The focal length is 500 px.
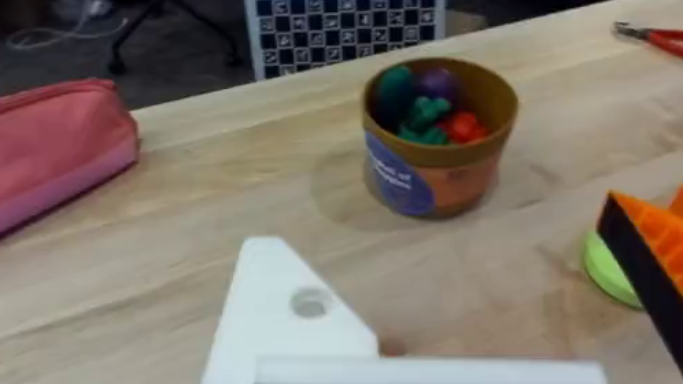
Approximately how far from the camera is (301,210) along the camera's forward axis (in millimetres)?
490

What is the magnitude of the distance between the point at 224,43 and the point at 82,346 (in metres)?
2.447

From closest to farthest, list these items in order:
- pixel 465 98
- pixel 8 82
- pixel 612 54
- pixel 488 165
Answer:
1. pixel 488 165
2. pixel 465 98
3. pixel 612 54
4. pixel 8 82

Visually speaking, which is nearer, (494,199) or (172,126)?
(494,199)

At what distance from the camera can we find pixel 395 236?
46.0 cm

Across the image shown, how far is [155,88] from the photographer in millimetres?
2384

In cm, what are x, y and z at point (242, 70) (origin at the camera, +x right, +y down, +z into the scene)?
(-48.2, -59.3, 246.0)

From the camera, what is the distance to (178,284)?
0.439 metres

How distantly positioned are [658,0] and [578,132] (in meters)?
0.401

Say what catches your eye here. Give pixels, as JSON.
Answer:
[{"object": "bucket", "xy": [438, 136]}, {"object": "bare white holder", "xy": [287, 328]}]

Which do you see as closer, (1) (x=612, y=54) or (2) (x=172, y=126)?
(2) (x=172, y=126)

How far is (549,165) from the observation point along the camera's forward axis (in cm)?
51.5

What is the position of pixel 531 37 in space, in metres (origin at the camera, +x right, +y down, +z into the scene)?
(0.274, -0.223, 0.702)

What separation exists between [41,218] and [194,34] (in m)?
2.424

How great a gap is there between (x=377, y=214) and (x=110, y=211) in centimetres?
26.2

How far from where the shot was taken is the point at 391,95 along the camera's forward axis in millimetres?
446

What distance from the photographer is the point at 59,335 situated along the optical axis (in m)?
0.411

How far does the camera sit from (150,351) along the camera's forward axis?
1.299 feet
